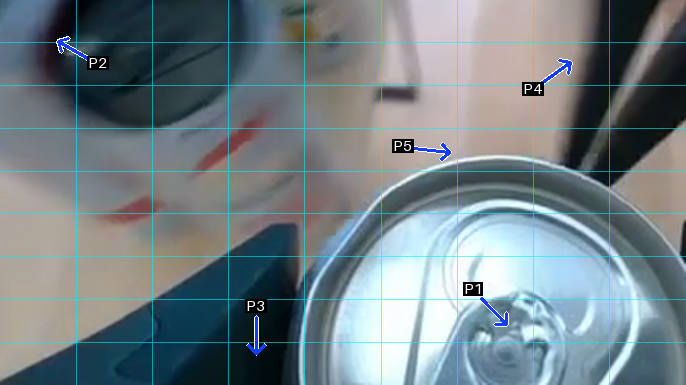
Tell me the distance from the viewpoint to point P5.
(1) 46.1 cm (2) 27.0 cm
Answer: 1
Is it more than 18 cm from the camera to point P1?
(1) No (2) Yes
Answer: 1
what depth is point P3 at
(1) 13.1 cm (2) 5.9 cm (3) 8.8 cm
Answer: 3
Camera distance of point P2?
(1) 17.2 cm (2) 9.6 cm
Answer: 1
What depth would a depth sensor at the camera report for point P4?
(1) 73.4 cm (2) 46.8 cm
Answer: 2
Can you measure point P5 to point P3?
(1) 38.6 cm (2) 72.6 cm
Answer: 1
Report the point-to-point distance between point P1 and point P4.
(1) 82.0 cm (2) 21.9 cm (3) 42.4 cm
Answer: 3
